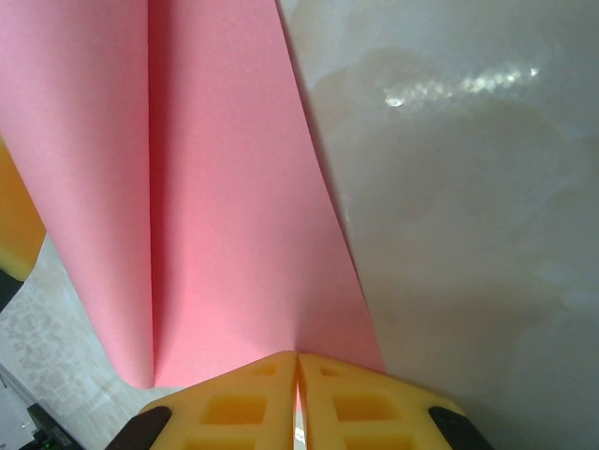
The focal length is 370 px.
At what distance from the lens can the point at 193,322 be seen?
10.8 cm

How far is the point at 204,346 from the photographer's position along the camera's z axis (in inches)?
4.36

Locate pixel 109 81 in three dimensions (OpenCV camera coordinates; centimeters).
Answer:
(-3.3, -2.6, 6.3)

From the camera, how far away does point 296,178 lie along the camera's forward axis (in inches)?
2.70

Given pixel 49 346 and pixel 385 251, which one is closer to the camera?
pixel 385 251

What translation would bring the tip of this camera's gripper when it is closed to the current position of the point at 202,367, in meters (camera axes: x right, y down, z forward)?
(-0.032, 0.009, 0.025)

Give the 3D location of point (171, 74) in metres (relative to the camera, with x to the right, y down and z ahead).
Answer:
(-0.026, -0.031, 0.073)

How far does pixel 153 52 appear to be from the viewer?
7.2cm

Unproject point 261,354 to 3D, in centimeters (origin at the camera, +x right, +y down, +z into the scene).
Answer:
(-1.0, 3.3, 9.5)

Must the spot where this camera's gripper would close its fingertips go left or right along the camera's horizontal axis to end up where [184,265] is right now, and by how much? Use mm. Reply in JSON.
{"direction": "left", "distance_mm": 32}

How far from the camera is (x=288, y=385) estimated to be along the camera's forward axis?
0.233 feet

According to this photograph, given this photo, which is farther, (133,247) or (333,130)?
(133,247)

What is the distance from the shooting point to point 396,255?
6.3 centimetres

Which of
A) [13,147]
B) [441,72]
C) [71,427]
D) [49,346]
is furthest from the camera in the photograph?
[71,427]

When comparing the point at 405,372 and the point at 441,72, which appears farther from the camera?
the point at 405,372

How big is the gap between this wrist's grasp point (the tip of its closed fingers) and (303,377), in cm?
1.7

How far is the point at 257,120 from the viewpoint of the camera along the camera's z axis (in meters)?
0.07

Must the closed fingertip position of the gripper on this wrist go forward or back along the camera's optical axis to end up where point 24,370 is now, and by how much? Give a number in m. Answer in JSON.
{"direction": "forward", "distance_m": 0.285}

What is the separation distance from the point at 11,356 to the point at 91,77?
0.47 metres

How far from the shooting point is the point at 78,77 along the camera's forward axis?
2.37 inches

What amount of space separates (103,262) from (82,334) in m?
0.14

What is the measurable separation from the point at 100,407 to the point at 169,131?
0.760 feet

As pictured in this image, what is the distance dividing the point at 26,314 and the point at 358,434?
0.30 meters

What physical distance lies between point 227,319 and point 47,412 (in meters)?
0.41

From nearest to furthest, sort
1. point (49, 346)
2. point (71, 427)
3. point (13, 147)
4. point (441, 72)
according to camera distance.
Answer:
point (441, 72) → point (13, 147) → point (49, 346) → point (71, 427)

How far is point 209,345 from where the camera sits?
109 mm

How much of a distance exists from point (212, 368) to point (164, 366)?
29mm
